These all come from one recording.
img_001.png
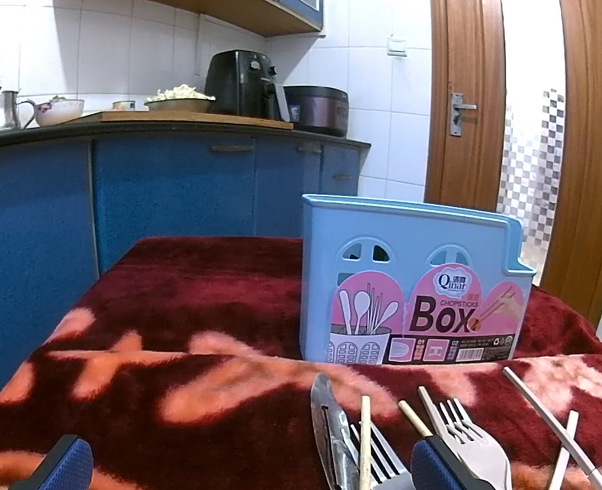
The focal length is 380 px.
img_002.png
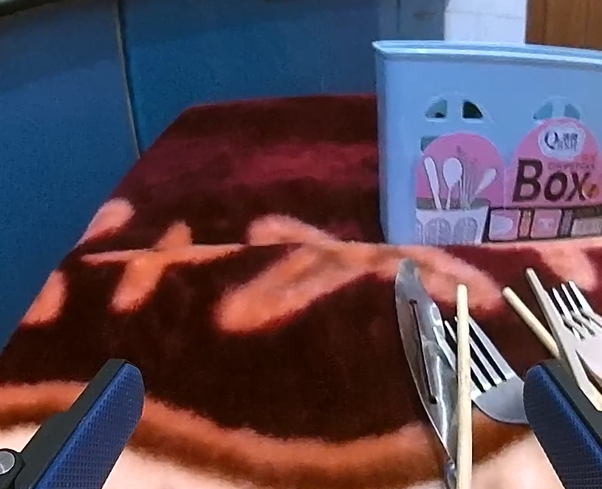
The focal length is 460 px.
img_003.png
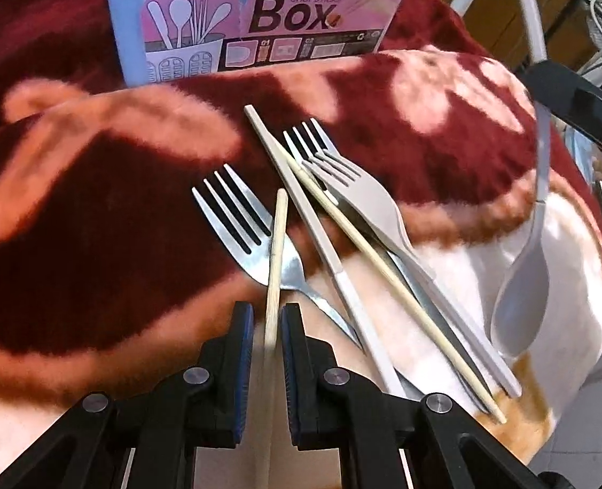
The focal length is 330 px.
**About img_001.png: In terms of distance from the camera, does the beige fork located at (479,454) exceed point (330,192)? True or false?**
False

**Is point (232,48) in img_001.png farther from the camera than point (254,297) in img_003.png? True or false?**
True

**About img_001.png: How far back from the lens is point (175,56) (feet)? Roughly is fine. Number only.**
4

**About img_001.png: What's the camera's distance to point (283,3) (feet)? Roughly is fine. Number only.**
4

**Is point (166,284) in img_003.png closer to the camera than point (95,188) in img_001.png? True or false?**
True

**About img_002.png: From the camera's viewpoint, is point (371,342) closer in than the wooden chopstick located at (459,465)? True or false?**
False

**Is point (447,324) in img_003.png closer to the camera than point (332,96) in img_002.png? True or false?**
True

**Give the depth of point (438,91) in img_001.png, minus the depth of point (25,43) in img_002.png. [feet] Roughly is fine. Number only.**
3

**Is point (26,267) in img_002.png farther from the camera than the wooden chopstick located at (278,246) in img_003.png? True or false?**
True

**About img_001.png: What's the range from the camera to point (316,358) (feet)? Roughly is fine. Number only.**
1

